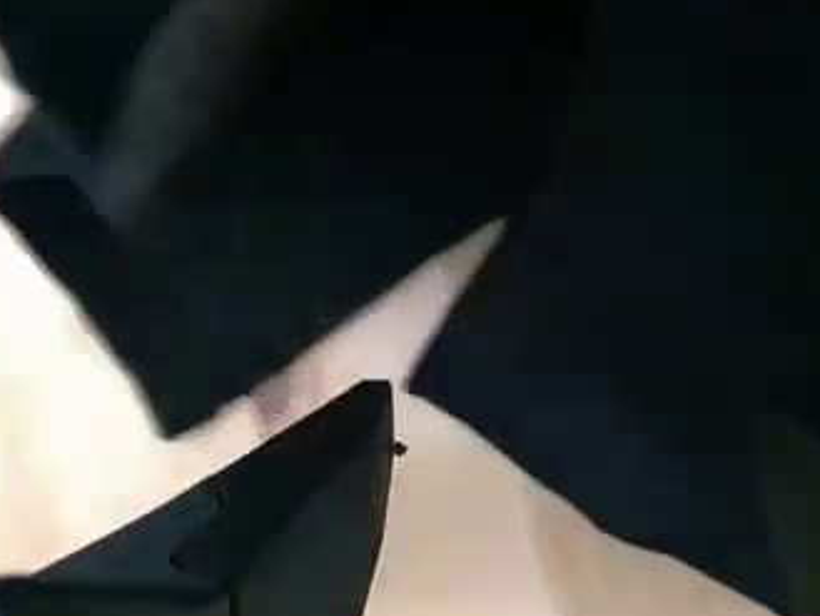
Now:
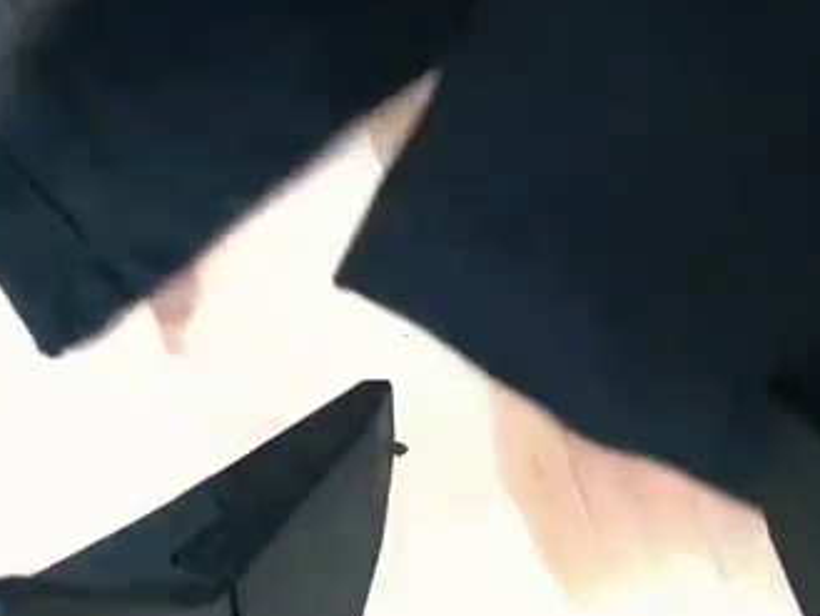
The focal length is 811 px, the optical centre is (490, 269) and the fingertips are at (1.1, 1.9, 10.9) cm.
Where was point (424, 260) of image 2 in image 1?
[486, 375]
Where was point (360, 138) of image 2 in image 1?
[436, 275]
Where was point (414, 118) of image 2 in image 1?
[482, 258]
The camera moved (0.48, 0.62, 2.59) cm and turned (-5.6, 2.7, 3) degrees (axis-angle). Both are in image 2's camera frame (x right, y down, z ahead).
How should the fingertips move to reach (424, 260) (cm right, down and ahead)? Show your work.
Match in image 1: (486, 375)
Lens distortion: small
With the camera's turn undone = (486, 375) rotated by (5.6, -2.7, -3) degrees = (451, 296)
Disparity in y = 296 - 260 = 36 px
Pixels from centre = 296 - 269 = 27 px
Depth = (focal length * move down - pixels from centre * move ahead) / disparity = (811 * 0.62 - 27 * 2.59) / 36 = (502.82 - 69.93) / 36 = 432.89 / 36 = 12.0 cm
Right of the camera = (x - centre x) * depth / focal length = (424 - 490) * 12.0 / 811 = -1.0 cm
Down from the camera = (y - centre y) * depth / focal length = (260 - 269) * 12.0 / 811 = -0.1 cm
Offset = (right, down, depth) - fingertips = (-1.0, -0.1, 12.0) - (1.1, 1.9, 10.9) = (-2.1, -2.0, 1.1) cm
Would closing now pinch that exact spot? no
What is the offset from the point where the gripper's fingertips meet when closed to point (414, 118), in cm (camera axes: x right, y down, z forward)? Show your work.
Match in image 1: (482, 258)
Lens distortion: small
With the camera's turn undone = (482, 258) rotated by (5.6, -2.7, -3) degrees = (441, 180)
Disparity in y = 180 - 118 = 62 px
Pixels from centre = 180 - 269 = -89 px
Depth = (focal length * move down - pixels from centre * move ahead) / disparity = (811 * 0.62 - (-89) * 2.59) / 62 = (502.82 - (-230.51)) / 62 = 733.33 / 62 = 11.8 cm
Right of the camera = (x - centre x) * depth / focal length = (414 - 490) * 11.8 / 811 = -1.1 cm
Down from the camera = (y - centre y) * depth / focal length = (118 - 269) * 11.8 / 811 = -2.2 cm
Offset = (right, down, depth) - fingertips = (-1.1, -2.2, 11.8) - (1.1, 1.9, 10.9) = (-2.2, -4.1, 0.9) cm
Would closing now pinch that exact spot? no
